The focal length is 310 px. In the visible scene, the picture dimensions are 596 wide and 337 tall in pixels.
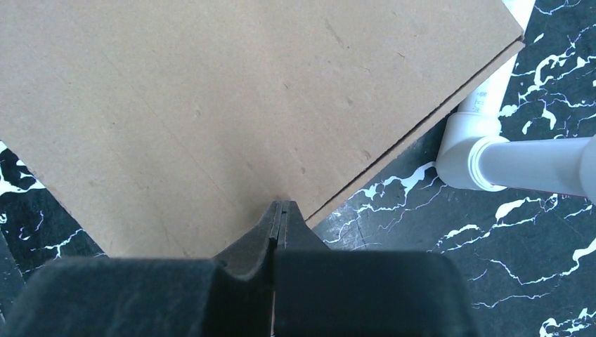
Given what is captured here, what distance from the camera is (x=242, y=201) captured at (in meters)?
0.155

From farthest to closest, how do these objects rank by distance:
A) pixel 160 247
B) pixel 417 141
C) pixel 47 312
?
pixel 417 141 > pixel 160 247 > pixel 47 312

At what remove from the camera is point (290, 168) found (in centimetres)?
15.7

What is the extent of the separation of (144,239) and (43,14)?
0.120 metres

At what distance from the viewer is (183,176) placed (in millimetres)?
152

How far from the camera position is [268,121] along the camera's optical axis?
15.6cm

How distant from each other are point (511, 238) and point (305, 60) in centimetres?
20.9

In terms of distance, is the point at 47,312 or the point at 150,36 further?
the point at 150,36

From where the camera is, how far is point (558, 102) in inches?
9.23

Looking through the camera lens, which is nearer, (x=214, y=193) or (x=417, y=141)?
(x=214, y=193)

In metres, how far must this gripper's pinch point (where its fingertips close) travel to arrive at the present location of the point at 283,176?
0.017

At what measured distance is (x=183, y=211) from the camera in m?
0.152

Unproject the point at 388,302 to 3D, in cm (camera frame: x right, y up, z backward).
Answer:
(0.9, -1.3, -3.0)

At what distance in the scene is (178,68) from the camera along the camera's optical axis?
152 mm

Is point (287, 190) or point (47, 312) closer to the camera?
point (47, 312)

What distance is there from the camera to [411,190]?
0.740 feet

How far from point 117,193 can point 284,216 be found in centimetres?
8.9

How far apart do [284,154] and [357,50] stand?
6.6cm

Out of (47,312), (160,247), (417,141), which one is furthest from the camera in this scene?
(417,141)

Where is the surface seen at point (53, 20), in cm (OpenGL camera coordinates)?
(-12.0, 7.4, -14.8)

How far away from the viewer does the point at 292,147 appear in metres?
0.157

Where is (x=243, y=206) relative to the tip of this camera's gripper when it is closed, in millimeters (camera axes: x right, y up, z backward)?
(-20, 0, -6)

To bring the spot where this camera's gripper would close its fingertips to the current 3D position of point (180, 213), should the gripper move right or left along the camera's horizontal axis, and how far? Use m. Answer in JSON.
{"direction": "left", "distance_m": 0.051}

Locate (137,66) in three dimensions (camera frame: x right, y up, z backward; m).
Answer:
(-0.080, 0.052, -0.151)

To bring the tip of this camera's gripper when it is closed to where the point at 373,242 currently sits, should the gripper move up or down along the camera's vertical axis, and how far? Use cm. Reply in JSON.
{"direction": "down", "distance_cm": 3.5}

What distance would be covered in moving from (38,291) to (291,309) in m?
0.026

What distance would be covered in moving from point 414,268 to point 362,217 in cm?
19.5
